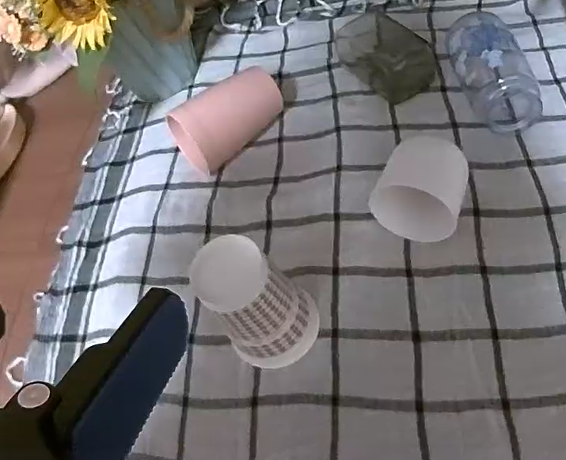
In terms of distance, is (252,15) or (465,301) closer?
(465,301)

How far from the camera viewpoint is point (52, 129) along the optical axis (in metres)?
0.66

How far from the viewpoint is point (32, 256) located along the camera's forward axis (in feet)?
1.71

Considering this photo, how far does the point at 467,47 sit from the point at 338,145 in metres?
0.15

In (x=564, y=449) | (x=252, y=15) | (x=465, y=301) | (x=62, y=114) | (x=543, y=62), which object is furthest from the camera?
(x=62, y=114)

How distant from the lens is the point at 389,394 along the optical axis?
0.32 m

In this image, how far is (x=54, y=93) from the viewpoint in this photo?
2.364 feet

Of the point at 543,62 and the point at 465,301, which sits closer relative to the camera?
the point at 465,301

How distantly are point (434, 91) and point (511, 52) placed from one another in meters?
0.10

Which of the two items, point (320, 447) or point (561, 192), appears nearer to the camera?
point (320, 447)

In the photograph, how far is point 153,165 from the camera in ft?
1.74

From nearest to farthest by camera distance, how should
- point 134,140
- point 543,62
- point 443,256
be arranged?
1. point 443,256
2. point 543,62
3. point 134,140

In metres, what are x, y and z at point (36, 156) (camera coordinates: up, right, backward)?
(0.089, -0.359, -0.635)

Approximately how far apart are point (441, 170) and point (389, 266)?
0.09m

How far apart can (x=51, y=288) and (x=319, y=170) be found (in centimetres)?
31.0

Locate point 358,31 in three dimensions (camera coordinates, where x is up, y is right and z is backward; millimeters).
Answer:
(240, 88, -552)

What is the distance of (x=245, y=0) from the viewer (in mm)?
609

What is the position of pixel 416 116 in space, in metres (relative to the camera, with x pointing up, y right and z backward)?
(0.110, 0.130, -0.454)

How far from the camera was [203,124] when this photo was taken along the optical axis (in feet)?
1.46

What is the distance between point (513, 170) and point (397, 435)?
243 millimetres

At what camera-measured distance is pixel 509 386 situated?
29.6 cm

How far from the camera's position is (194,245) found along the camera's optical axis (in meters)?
0.45

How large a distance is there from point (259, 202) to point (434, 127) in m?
0.18
